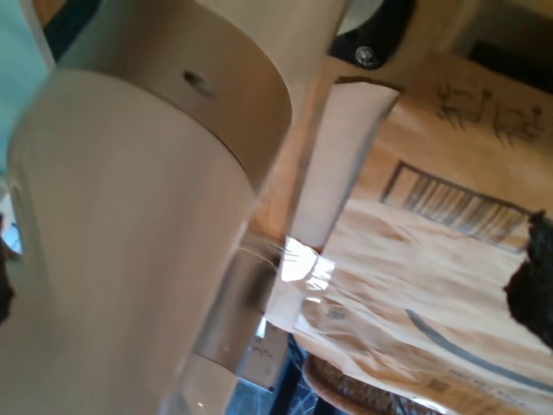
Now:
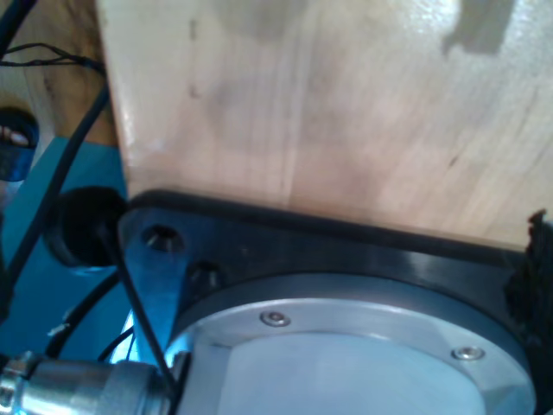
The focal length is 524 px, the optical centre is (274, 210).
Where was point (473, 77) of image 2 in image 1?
out of view
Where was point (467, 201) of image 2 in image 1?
out of view
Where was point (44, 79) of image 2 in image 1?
out of view
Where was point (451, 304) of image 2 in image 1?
moved
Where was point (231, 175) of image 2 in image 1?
out of view
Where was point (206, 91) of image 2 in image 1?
out of view
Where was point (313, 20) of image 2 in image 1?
out of view
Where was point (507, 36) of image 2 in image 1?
out of view
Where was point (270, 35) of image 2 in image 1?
out of view
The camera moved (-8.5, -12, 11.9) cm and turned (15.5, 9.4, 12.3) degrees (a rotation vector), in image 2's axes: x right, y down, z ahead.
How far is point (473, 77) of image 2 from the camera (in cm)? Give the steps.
In image 1: out of view, so can't triangulate
Estimated depth ≈ 10.0 cm
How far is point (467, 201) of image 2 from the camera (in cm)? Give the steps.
In image 1: out of view, so can't triangulate
Estimated depth ≈ 12.4 cm
